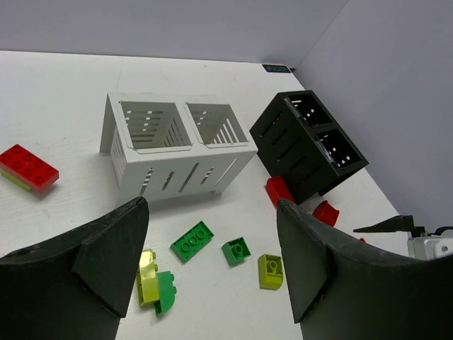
Moving sideways, through which edge could the black box at column 304, row 146 leave the frame after the shorter trip: right or left?
A) right
B) left
Answer: A)
Measured horizontally, which side edge of the photo is a shorter distance from the black box at column 304, row 146: right or left?
A) right
B) left
Answer: A)
Someone behind the camera is looking at the glossy red studded brick at column 276, row 187. Which way should they turn their head to see the red lego at column 19, row 163, left or right?
A) left
B) right
Answer: A)
Which way should a wrist camera swing, right or left, to re-center its view from the glossy red studded brick at column 276, row 187 to the red lego at column 19, row 163?
A) right
B) left
Answer: B)
